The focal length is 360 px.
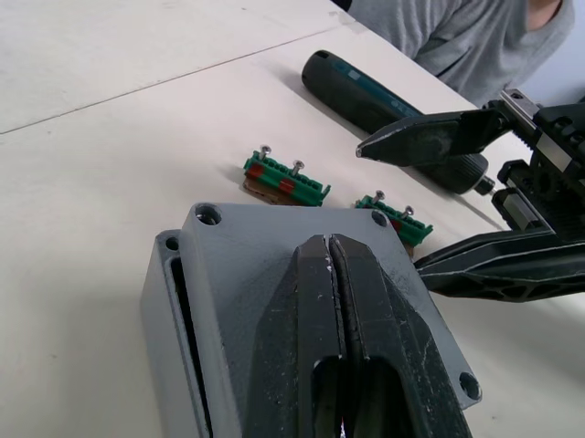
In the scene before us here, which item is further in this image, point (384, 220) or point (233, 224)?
point (384, 220)

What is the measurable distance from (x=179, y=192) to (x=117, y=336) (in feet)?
0.25

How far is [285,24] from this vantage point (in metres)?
0.39

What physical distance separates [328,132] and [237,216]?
19.2 centimetres

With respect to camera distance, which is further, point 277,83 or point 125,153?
point 277,83

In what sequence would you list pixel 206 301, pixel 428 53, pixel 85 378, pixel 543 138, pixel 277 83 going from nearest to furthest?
pixel 206 301 < pixel 85 378 < pixel 543 138 < pixel 277 83 < pixel 428 53

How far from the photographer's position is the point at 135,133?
7.58 inches

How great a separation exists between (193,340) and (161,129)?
14.2 cm

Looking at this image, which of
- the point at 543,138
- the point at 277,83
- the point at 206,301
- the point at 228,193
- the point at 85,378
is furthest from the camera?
the point at 277,83

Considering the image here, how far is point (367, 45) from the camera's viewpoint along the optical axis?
0.48 meters

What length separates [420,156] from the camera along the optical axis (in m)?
0.19

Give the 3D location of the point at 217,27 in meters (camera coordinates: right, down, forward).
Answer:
(-0.064, -0.165, 0.312)

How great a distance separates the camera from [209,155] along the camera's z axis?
0.21m

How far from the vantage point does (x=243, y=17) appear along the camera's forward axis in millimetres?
351

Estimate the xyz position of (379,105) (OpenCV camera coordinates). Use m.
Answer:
(0.072, -0.091, 0.292)

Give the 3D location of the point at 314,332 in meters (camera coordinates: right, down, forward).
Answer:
(0.004, 0.019, 0.060)

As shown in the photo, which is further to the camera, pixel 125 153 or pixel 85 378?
pixel 125 153

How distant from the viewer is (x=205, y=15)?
1.034 feet

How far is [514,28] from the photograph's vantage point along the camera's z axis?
2.686ft

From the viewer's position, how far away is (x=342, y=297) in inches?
2.82

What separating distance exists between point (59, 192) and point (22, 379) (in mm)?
76
